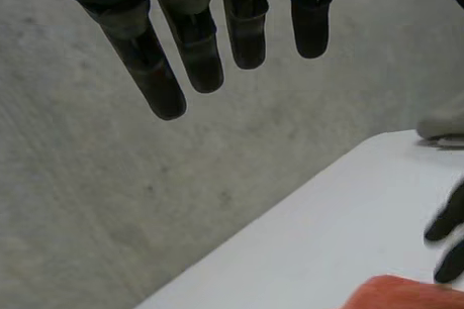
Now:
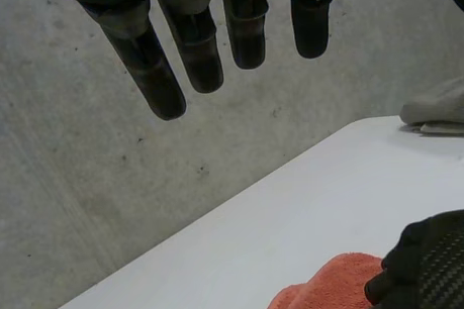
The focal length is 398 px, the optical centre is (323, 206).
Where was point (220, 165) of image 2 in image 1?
[242, 189]
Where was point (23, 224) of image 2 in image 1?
[58, 258]
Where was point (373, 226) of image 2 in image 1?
[397, 245]
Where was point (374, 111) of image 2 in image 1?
[389, 126]
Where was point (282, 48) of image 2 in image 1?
[296, 72]
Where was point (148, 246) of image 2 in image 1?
[175, 273]
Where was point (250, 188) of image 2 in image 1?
[271, 210]
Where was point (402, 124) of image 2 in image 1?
[419, 139]
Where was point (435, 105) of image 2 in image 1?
[451, 119]
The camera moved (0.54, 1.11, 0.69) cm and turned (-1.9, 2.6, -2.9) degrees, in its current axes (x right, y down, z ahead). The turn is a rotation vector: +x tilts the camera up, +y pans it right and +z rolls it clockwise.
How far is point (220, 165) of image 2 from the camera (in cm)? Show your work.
In image 1: (242, 189)
Lens distortion: small
Without the rotation = (242, 189) rotated by (1.9, -2.6, 2.9) degrees = (224, 171)
Parallax in y = 171 − 165 = 6 px, too small to triangulate
Depth ≈ 75.3 cm
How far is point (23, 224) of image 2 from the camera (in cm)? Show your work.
In image 1: (58, 258)
Lens distortion: small
Without the rotation = (58, 258) rotated by (1.9, -2.6, 2.9) degrees = (30, 232)
Parallax in y = 232 − 224 = 8 px, too small to triangulate
Depth ≈ 54.3 cm
